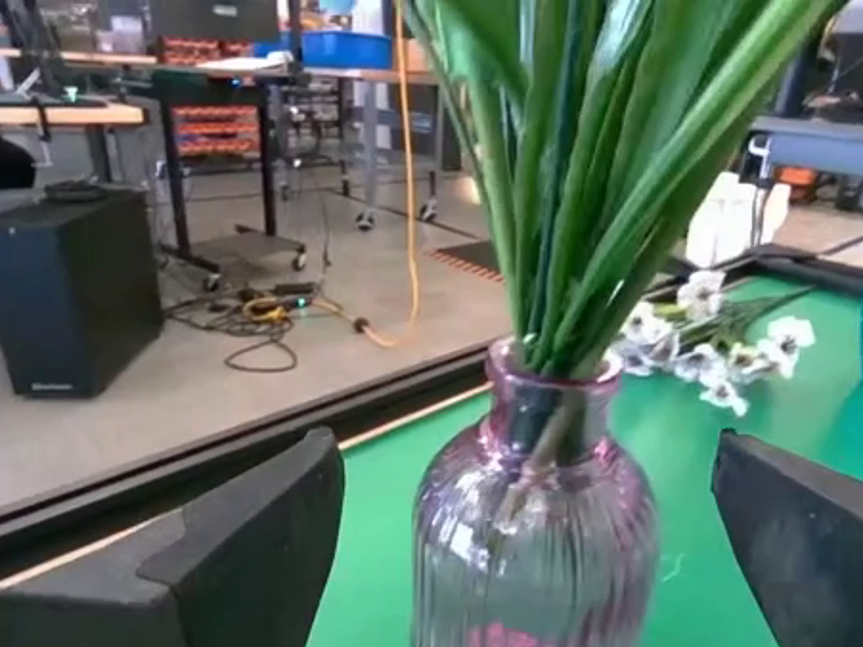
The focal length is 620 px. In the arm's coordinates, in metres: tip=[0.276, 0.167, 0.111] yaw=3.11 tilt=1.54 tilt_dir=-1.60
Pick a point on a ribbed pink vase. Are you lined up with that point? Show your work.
Ribbed pink vase: at (534, 510)
Where the gripper would land if lowered straight down: (535, 458)
Offset right in the image ≈ 0.004 m
Offset up in the image ≈ 0.011 m (as if seen from straight overhead; perspective puts the point's pixel below the landing spot)
Image right, in the arm's axes = (cos(yaw), sin(yaw)) = (cos(3.11), sin(3.11)) = (-1.000, 0.032)
Image up, in the arm's axes = (-sin(yaw), cos(yaw)) = (-0.032, -1.000)
Move = offset right × image right + offset up × image up = 0.004 × (-1.000, 0.032) + 0.011 × (-0.032, -1.000) = (-0.004, -0.011) m
Target = tip + move = (0.276, 0.167) + (-0.004, -0.011) = (0.272, 0.156) m
Length of the move = √((-0.004)² + (-0.011)²) = 0.012 m
Lined up (within 0.02 m)? 0.012 < 0.02, so yes
